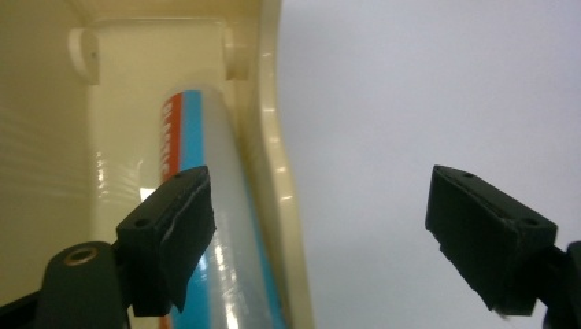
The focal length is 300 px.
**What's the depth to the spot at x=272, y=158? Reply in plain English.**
I'd estimate 15.7cm.

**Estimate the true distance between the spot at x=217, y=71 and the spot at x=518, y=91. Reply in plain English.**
The distance is about 38.5cm.

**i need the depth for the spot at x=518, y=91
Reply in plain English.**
The camera is 38.8cm from the spot at x=518, y=91.

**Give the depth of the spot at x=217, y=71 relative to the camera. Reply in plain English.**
Estimated at 31.2cm.

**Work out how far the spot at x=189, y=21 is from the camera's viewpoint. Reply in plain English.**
Depth: 31.7cm.

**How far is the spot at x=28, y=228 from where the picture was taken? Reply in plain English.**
Somewhere near 18.5cm.

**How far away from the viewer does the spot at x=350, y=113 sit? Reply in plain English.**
33.4cm, roughly.

